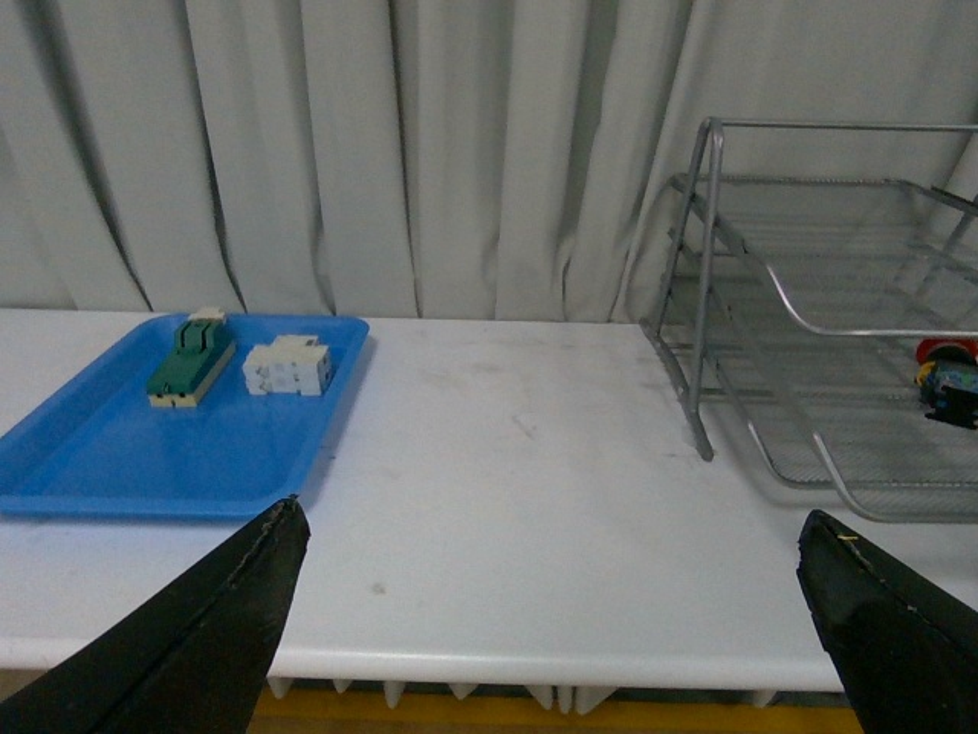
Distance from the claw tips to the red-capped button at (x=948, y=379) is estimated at 44.9 cm.
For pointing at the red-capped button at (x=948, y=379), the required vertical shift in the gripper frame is down.
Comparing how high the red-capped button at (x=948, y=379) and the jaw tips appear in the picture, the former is higher.
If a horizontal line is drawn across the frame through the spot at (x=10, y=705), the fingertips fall above it.
